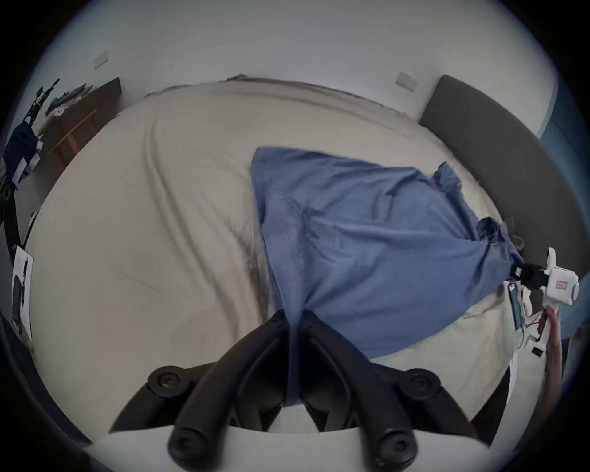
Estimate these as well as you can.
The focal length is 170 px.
**From where this photo was taken, how far away is point (380, 143) in inches? Round it. Reply in plain English.**
The depth of point (380, 143) is 17 inches.

**Identify whichever of point (246, 152) and point (308, 126) lies farther from the camera. Reply in plain English.**
Between point (246, 152) and point (308, 126), the object deeper in the scene is point (308, 126).

**Give the depth of point (397, 364) relative to the camera. In inches, please. Round it. Reply in plain English.**
The depth of point (397, 364) is 6 inches.

**Can you tell how far point (241, 276) is from the camera in inches? Round it. Reply in plain English.**
Relative to the camera, point (241, 276) sits at a depth of 7 inches.

**In this picture, how far from the camera is point (429, 143) in inches? Round it. Reply in plain English.**
The photo places point (429, 143) at a depth of 25 inches.

**how about point (237, 110), is it farther than 9 inches from the camera
Reply YES or NO.**
YES

**Using depth, how far is point (380, 143) from point (308, 126) in inches? Round it. Reply in plain English.**
The actual distance between point (380, 143) and point (308, 126) is close to 9 inches.

